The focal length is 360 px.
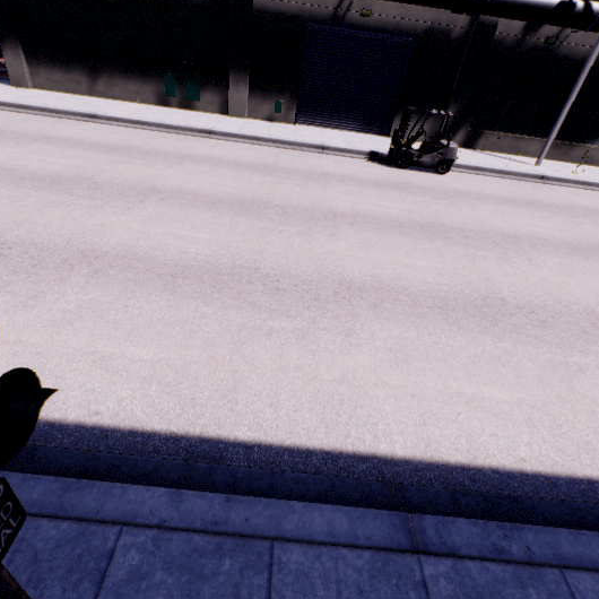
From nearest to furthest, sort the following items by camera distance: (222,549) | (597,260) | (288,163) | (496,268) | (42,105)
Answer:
(222,549) → (496,268) → (597,260) → (288,163) → (42,105)

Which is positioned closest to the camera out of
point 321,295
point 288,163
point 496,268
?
point 321,295

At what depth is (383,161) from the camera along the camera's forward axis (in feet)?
52.6

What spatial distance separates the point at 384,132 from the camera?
19650 millimetres

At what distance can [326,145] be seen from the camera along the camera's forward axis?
52.5ft

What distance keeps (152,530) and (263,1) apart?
20.3 m

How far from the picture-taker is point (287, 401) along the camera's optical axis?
457cm

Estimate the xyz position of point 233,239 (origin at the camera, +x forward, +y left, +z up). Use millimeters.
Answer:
(8028, 1495, 1349)

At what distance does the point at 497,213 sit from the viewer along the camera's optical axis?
40.2 ft

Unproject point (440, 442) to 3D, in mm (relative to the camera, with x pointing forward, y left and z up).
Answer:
(4438, -1682, -1724)

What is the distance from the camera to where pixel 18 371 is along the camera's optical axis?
1560 mm

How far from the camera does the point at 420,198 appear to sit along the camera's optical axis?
40.8 ft

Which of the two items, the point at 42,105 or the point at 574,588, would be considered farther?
the point at 42,105

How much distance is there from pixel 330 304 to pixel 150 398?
340cm

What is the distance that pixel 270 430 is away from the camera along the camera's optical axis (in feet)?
13.8

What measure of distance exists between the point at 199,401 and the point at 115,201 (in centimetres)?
664

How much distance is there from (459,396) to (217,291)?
4.12m

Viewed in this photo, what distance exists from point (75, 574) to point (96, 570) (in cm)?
15

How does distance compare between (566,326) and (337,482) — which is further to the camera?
(566,326)

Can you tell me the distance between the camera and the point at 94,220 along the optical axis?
778 centimetres

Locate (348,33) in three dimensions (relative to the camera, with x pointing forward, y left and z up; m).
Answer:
(17.19, -2.26, 12.48)

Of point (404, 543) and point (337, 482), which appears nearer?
point (404, 543)

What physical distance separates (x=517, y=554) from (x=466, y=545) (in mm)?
446
